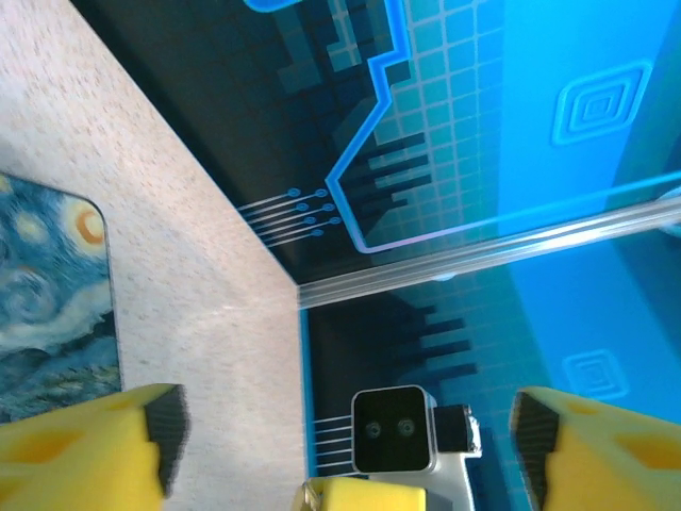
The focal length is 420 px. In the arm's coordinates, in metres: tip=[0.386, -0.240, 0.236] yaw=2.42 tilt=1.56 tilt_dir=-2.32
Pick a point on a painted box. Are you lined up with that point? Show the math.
Painted box: at (49, 309)
Going straight down, the gripper lands: left of the image
Error right in the image ≈ -0.001 m
Error up in the image ≈ 0.091 m
Image right, in the arm's axes = (cos(yaw), sin(yaw)) = (cos(2.42), sin(2.42)) = (-0.751, 0.661)
Image up, in the arm's axes = (-sin(yaw), cos(yaw)) = (-0.661, -0.751)
Move = error right × image right + error up × image up = -0.001 × (-0.751, 0.661) + 0.091 × (-0.661, -0.751) = (-0.059, -0.069) m
Target = tip + move = (0.386, -0.240) + (-0.059, -0.069) = (0.327, -0.309) m
Length of the move = √((-0.059)² + (-0.069)²) = 0.091 m
Lined up (within 0.02 m)? 0.091 ≥ 0.02, so no
